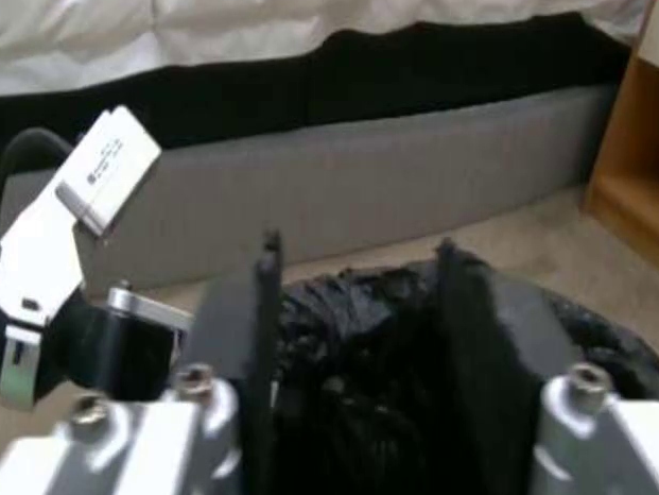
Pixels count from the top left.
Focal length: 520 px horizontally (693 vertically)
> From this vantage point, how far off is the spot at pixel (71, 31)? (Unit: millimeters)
~600 mm
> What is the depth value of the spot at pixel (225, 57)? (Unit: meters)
~0.694 m
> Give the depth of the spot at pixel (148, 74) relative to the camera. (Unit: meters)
~0.699 m
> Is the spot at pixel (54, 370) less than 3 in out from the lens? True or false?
false
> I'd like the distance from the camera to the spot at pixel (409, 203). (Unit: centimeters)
~97.9 cm
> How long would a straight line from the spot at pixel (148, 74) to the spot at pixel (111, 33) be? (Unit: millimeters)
~78 mm
